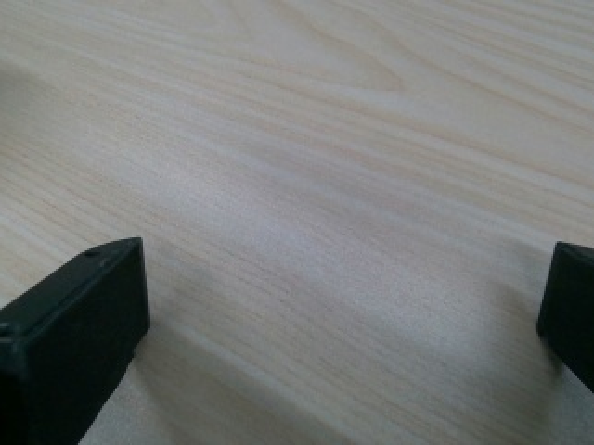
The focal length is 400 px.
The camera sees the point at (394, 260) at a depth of eleven centimetres.
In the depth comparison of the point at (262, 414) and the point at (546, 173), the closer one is the point at (262, 414).
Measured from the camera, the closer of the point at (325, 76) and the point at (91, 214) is the point at (91, 214).
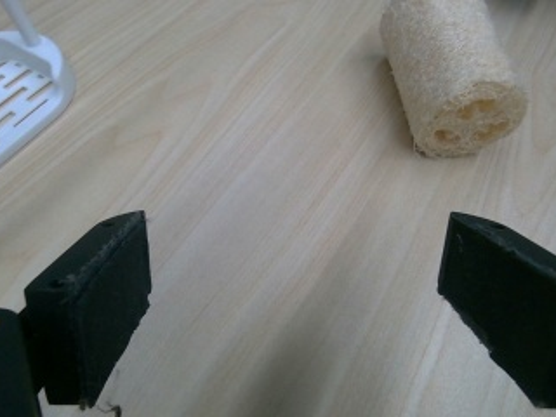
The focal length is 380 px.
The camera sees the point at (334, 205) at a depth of seventeen centimetres.
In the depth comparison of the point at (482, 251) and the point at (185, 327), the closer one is the point at (482, 251).
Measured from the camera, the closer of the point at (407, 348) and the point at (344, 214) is the point at (407, 348).
